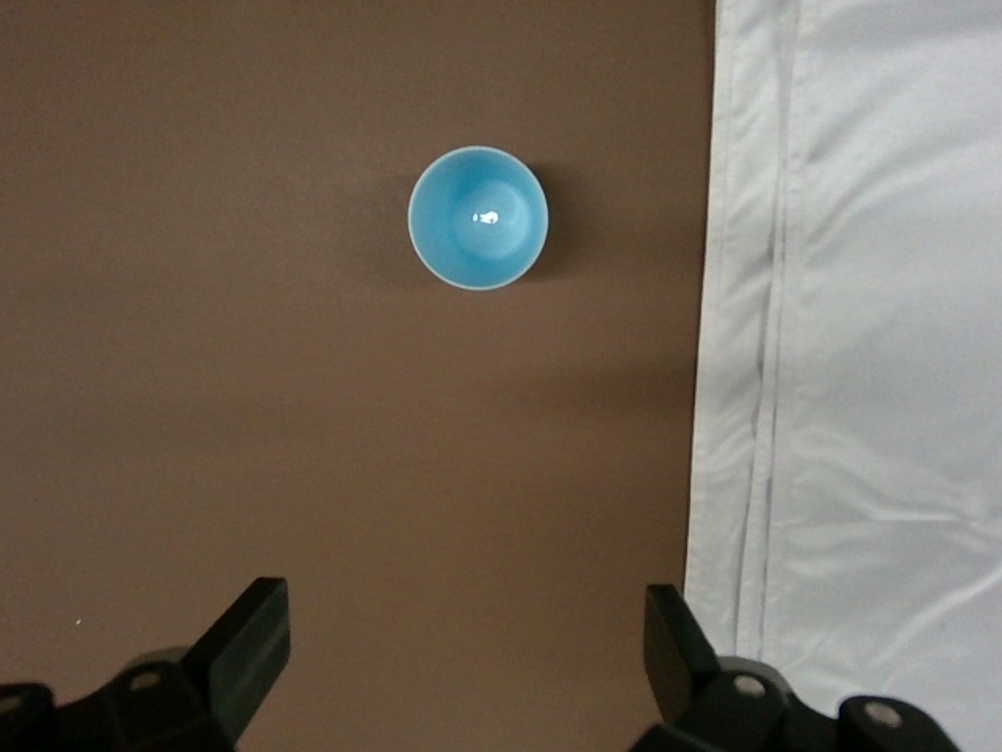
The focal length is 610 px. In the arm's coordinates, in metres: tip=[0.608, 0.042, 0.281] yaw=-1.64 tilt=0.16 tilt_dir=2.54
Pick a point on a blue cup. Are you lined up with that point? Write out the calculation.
Blue cup: at (478, 218)
Spot straight below the gripper: (522, 385)
Gap right in the picture ≈ -0.028 m
Gap up in the picture ≈ 0.114 m
Picture right, in the arm's axes = (cos(yaw), sin(yaw)) = (cos(-1.64), sin(-1.64)) = (-0.069, -0.998)
Picture up, in the arm's axes = (-sin(yaw), cos(yaw)) = (0.998, -0.069)
Move = gap right · picture right + gap up · picture up = -0.028 · (-0.069, -0.998) + 0.114 · (0.998, -0.069) = (0.116, 0.020) m
New position = tip + move = (0.608, 0.042) + (0.116, 0.020) = (0.724, 0.062) m
Distance to move = √(0.116² + 0.020²) = 0.118 m
Lined up (within 0.02 m)? 0.118 ≥ 0.02, so no
